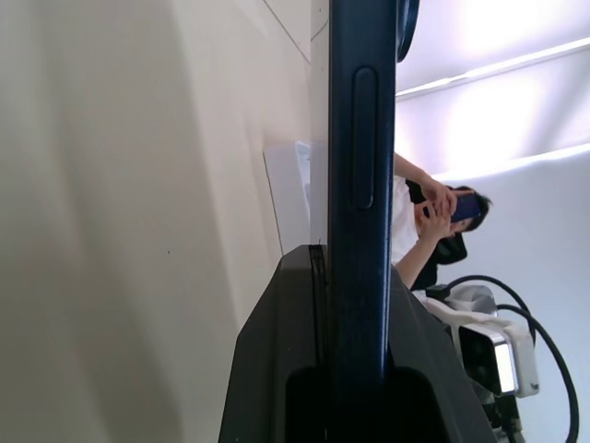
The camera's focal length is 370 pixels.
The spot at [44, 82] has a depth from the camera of 9.1 centimetres.
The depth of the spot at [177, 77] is 15.1 centimetres.
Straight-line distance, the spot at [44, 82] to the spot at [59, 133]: 1.3 centimetres.
